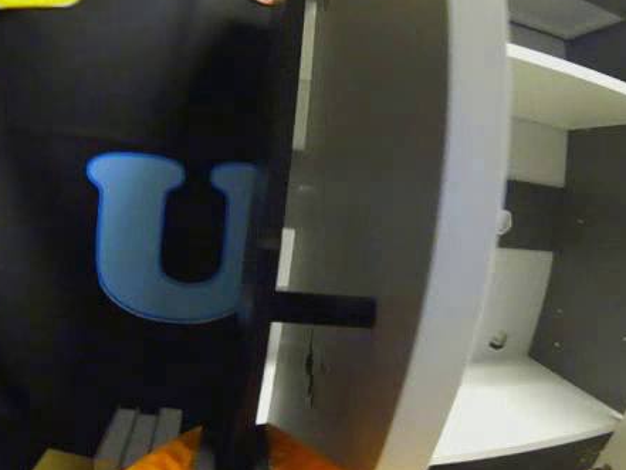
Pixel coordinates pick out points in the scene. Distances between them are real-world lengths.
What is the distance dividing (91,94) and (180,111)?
105 millimetres

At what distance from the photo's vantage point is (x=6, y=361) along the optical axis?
439mm

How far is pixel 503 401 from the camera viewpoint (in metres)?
0.272

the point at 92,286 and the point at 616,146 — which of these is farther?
the point at 92,286

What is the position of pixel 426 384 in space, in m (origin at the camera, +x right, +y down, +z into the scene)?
(0.028, 0.040, 0.101)

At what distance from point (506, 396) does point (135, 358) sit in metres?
0.383

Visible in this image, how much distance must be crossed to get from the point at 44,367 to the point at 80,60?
41.1cm

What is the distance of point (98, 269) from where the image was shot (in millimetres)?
449

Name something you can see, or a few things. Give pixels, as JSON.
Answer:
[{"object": "dark handle", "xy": [263, 274]}]

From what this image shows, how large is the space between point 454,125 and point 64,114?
1.527 ft

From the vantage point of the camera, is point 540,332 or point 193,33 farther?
point 193,33

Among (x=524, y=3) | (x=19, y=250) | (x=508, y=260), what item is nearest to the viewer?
(x=524, y=3)

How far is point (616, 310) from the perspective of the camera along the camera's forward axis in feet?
0.873

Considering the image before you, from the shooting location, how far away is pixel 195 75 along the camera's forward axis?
445 mm

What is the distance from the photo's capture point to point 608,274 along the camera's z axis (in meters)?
0.277

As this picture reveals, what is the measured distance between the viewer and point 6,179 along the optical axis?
42.1 centimetres

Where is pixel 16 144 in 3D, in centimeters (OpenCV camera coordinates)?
(-32.7, -11.6, 41.9)

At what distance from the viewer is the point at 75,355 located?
453mm
